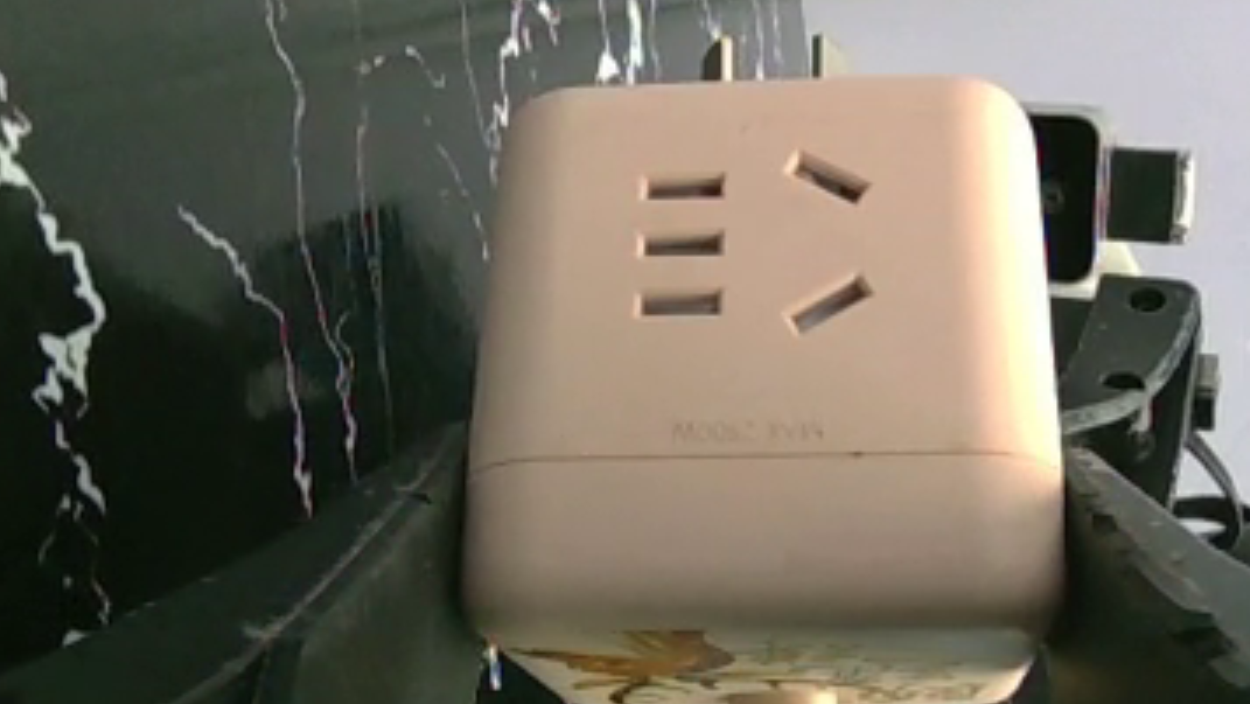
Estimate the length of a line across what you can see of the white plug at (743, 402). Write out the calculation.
True span ~ 5.4 cm
Edge pixels: (477, 402), (1052, 402)
Apparent span = 1052 - 477 = 575 px
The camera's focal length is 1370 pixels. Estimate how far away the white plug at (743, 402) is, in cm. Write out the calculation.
Distance = focal length * true span / apparent span = 1370 * 5.4 / 575 = 12.9 cm
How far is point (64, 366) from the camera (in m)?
0.12
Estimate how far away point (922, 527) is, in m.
0.12
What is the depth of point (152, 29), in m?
0.14
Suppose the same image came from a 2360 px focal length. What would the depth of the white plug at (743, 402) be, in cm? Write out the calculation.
Distance = focal length * true span / apparent span = 2360 * 5.4 / 575 = 22.2 cm
